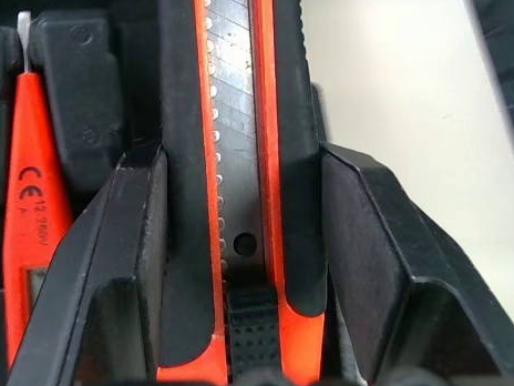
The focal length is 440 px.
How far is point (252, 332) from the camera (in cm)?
9.7
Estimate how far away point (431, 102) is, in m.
0.155
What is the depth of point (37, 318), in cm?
5.8
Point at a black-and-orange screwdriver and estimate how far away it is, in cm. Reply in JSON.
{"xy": [38, 213], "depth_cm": 10.7}
